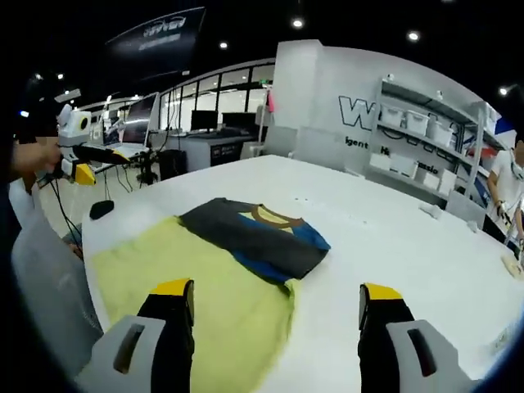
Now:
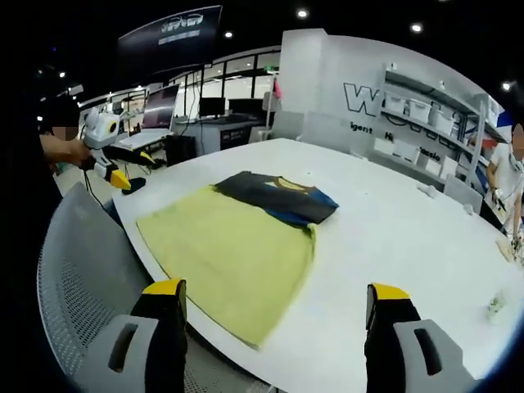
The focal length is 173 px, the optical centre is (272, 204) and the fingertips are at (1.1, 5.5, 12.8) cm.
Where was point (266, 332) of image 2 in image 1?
out of view
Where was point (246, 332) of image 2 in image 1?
out of view
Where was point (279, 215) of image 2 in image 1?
[251, 265]
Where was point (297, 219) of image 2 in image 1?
[273, 271]
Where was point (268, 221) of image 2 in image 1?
[236, 271]
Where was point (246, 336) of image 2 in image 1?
out of view
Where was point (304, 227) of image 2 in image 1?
[282, 284]
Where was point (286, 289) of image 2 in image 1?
[247, 375]
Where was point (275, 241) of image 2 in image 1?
[240, 305]
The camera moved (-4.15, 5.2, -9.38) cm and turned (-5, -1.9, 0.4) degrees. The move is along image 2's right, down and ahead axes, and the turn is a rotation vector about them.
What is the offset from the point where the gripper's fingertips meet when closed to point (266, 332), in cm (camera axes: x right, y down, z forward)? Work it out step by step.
Same point in image 1: out of view, so can't triangulate
Depth ≈ 17.1 cm
Right of the camera ≈ -0.7 cm
Down from the camera ≈ 15.8 cm
Offset = (right, down, depth) - fingertips = (-0.7, 15.8, 17.1) - (1.1, 5.5, 12.8) = (-1.8, 10.3, 4.3) cm
Between the fingers? no
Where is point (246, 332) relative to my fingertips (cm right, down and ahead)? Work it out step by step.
Same point in image 1: out of view, so can't triangulate
Depth ≈ 16.8 cm
Right of the camera ≈ -3.1 cm
Down from the camera ≈ 15.7 cm
Offset = (right, down, depth) - fingertips = (-3.1, 15.7, 16.8) - (1.1, 5.5, 12.8) = (-4.2, 10.2, 4.0) cm
Between the fingers? no
